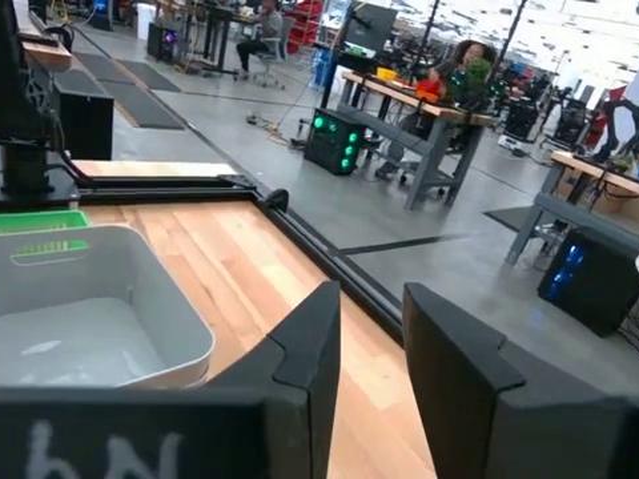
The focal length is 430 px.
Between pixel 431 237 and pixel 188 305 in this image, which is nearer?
pixel 188 305

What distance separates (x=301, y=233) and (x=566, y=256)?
9.492 ft

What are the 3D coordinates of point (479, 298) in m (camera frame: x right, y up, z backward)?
(1.092, -0.402, -2.876)

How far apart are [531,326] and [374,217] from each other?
1.528 m

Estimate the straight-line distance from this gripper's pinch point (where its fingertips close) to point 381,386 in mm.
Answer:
437

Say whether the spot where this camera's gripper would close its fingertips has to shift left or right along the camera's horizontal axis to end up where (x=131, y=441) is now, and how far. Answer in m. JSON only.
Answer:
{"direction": "left", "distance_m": 0.027}

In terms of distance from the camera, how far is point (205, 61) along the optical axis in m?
5.782

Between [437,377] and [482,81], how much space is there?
12.787 ft

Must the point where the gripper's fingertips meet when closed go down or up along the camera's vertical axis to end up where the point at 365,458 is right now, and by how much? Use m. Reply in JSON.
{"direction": "down", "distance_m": 0.197}

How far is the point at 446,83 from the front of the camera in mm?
3474

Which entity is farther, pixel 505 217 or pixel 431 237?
pixel 505 217

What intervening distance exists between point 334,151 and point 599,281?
2669 mm

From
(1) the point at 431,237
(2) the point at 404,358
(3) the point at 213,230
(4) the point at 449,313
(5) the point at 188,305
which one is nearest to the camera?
(4) the point at 449,313

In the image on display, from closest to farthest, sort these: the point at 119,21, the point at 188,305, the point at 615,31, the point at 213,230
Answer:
the point at 188,305 < the point at 213,230 < the point at 615,31 < the point at 119,21

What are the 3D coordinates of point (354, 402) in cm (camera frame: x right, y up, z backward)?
(4.0, -18.3, -47.7)

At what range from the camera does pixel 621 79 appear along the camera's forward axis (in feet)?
14.919

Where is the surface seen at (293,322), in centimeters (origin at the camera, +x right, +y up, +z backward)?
(-0.5, -1.6, -8.1)

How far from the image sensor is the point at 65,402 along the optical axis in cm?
3.4

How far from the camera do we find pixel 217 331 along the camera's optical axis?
518 mm

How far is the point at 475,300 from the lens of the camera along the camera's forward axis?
2846mm

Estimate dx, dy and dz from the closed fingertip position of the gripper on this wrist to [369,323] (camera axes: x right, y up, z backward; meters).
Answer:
(0.061, -0.104, -0.509)

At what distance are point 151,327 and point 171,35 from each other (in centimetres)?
621.3

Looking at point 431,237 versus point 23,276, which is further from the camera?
point 431,237

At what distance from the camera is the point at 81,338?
0.436m

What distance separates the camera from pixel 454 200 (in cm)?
468.9

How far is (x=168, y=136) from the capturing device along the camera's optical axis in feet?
12.978

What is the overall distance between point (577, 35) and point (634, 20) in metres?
0.526
